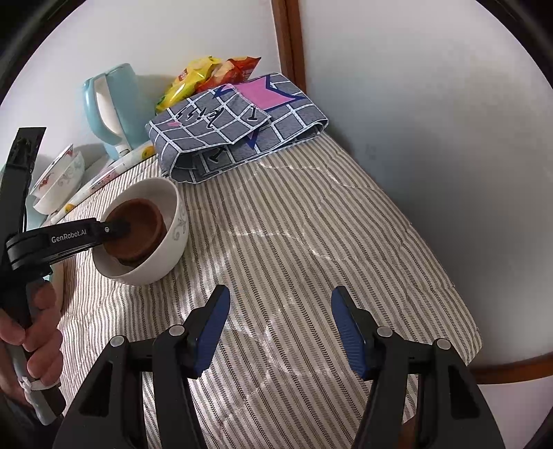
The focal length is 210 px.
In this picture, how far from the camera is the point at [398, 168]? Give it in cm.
34.0 cm
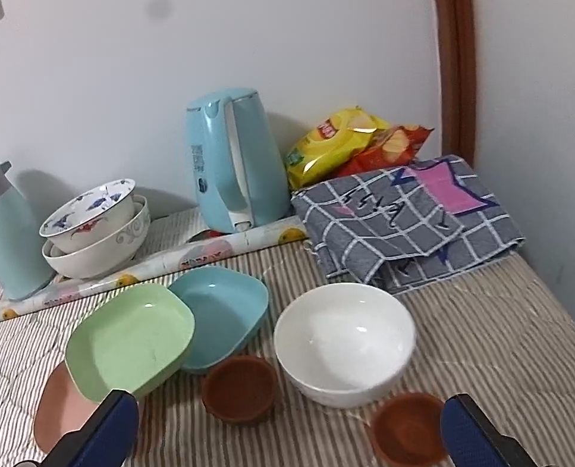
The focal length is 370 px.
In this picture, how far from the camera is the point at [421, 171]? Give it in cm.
49.1 cm
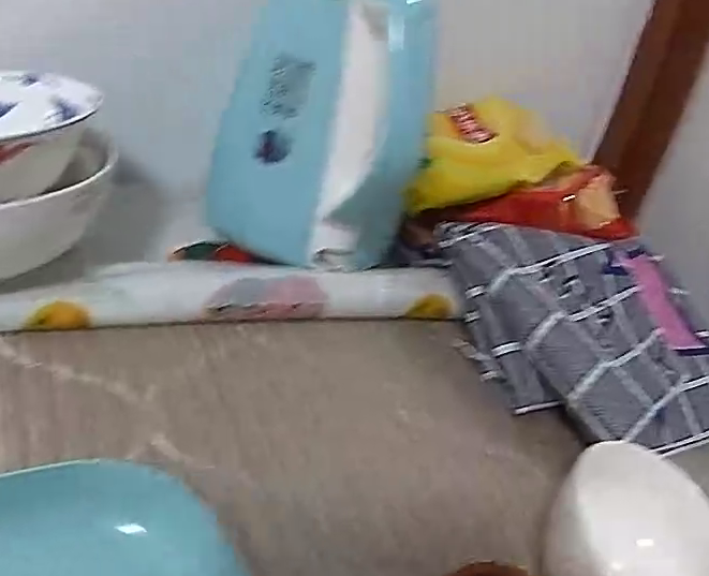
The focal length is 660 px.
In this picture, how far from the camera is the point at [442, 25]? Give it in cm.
57.8 cm
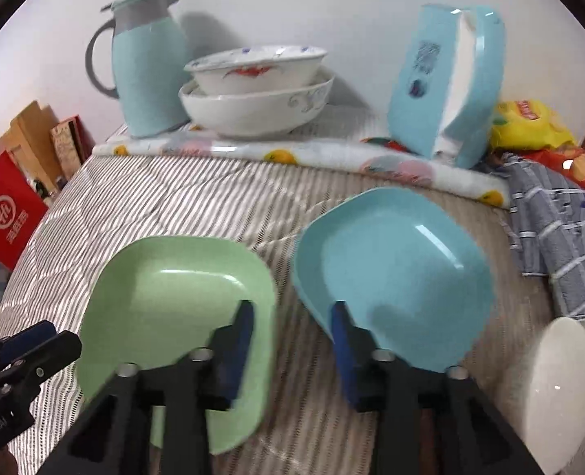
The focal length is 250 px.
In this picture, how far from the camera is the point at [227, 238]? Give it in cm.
21.0 cm
